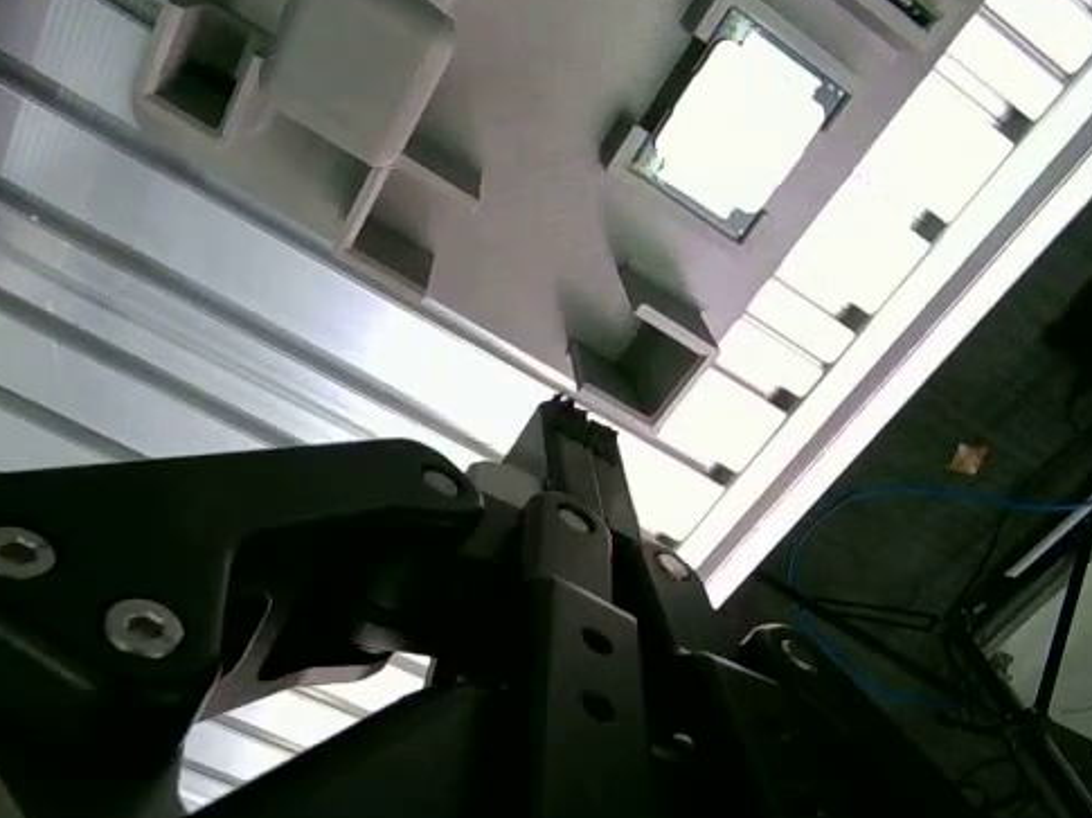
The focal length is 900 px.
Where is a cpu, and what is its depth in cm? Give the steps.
Pixel: (735, 129)
Edges: (671, 77), (792, 168)
Span in pixels = √((792 − 671)² + (168 − 77)²) = 151 px
Real span ≈ 4.8 cm
Depth = focal length × real span ÷ span in pixels = 900 × 4.8 ÷ 151 = 28.6 cm
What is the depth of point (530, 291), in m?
0.323
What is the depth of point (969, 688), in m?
1.239
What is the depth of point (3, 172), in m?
0.305
